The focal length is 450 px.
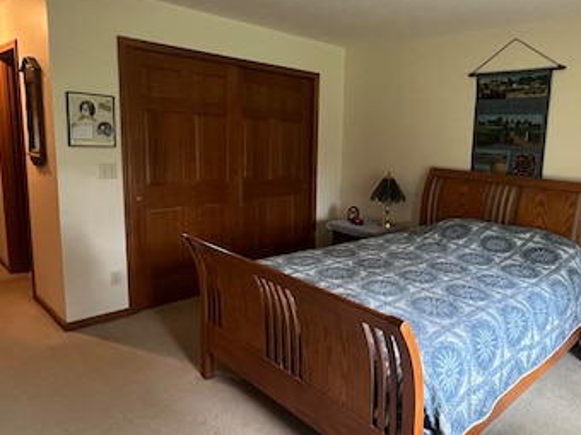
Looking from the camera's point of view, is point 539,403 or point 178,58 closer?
point 539,403

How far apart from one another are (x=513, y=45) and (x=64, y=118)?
129 inches

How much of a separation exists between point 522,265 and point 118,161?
2921mm

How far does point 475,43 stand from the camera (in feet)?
11.3

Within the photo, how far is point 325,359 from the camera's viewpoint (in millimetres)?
1894

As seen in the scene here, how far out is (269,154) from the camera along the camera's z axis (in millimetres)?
4437

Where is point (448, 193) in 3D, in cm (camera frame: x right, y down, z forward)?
(139, -21, 368)

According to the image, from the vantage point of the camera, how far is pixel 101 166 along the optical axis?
3.51m

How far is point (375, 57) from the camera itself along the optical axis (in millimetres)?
4353

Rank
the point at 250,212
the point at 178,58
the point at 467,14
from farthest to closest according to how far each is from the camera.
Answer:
1. the point at 250,212
2. the point at 178,58
3. the point at 467,14

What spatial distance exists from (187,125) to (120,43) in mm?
738

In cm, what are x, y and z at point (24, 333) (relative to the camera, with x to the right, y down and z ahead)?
(-175, 79, 357)

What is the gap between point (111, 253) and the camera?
3657mm

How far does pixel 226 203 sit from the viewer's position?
4.24 metres

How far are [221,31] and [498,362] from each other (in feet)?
10.8

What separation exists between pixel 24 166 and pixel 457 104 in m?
3.65

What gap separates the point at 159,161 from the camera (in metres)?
3.79

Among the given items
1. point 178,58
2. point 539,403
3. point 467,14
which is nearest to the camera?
point 539,403

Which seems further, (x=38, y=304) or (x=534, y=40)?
(x=38, y=304)

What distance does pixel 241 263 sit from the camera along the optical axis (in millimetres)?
2250

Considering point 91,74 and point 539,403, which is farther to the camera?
point 91,74

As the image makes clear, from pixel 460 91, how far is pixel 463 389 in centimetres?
273

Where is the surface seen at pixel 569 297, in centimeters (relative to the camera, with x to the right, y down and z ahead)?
(169, 49, 242)
